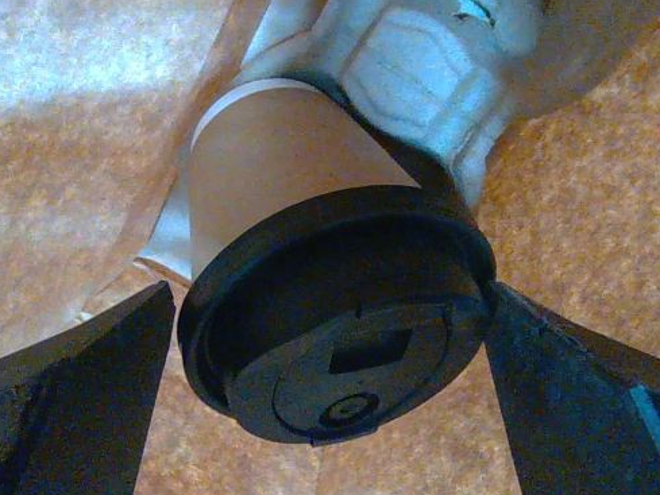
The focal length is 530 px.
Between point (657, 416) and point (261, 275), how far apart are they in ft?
0.266

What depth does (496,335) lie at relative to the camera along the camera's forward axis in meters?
0.138

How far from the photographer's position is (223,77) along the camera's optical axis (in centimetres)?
22.8

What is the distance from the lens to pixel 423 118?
218 millimetres

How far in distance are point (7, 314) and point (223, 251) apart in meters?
0.246

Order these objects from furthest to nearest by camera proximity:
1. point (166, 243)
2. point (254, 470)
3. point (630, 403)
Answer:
point (254, 470), point (166, 243), point (630, 403)

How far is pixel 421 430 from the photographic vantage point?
0.282m

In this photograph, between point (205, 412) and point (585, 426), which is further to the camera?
point (205, 412)

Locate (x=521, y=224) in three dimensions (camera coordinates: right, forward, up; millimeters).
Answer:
(84, 229, 10)

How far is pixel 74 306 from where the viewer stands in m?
0.294

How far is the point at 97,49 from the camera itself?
23.4 centimetres

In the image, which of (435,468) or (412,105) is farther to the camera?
(435,468)

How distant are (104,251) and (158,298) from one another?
0.156 metres

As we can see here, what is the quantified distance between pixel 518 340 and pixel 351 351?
0.039 m

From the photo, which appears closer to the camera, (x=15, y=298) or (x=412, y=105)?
(x=412, y=105)

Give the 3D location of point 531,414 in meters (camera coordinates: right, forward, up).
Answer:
(0.044, 0.115, -0.037)

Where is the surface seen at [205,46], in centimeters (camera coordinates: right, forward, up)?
(-5.4, 22.4, 8.7)

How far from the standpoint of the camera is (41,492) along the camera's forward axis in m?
0.084

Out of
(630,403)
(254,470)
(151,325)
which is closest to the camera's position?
(630,403)

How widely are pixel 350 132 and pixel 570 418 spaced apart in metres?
0.106

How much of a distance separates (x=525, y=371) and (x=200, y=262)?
0.087 metres

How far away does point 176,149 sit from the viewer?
24.6cm

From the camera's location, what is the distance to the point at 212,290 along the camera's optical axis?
0.403 ft
